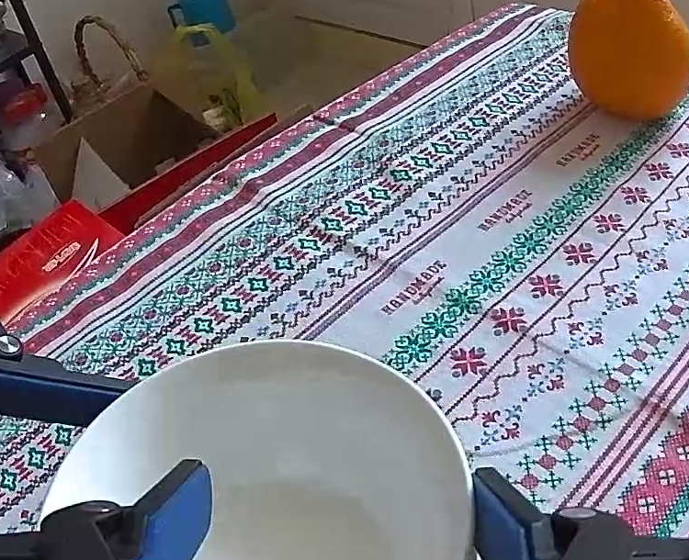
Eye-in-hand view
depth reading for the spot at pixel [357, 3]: 62.4 in.
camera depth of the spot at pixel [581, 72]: 15.3 in.
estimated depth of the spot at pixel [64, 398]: 6.8 in.
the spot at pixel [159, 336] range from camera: 13.3 in.
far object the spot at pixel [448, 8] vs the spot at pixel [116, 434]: The spot at pixel [448, 8].
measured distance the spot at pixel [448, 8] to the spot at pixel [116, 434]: 54.9 in.
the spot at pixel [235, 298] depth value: 13.7 in.
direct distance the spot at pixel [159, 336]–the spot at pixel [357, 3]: 56.6 in.
